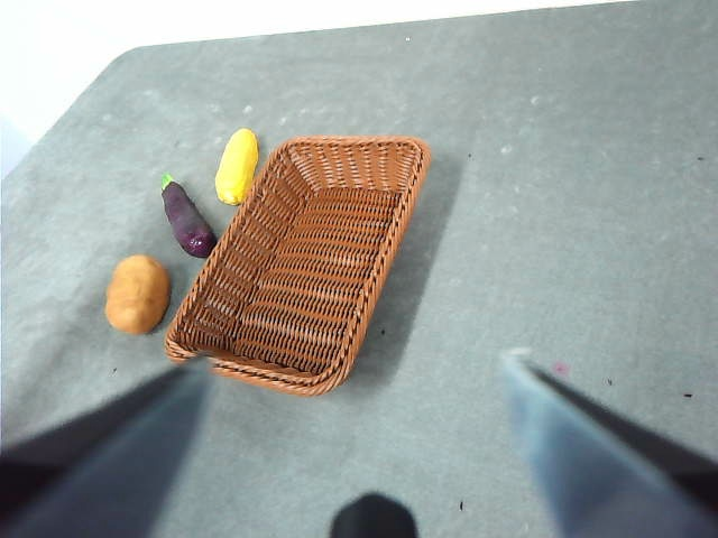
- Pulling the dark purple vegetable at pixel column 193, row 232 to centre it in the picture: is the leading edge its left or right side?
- right
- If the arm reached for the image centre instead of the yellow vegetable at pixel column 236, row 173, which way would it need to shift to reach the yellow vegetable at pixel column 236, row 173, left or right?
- left
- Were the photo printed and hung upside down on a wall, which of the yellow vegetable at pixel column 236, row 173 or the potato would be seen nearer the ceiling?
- the potato
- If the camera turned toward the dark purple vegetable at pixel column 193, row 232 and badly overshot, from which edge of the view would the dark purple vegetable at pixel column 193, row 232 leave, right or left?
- right
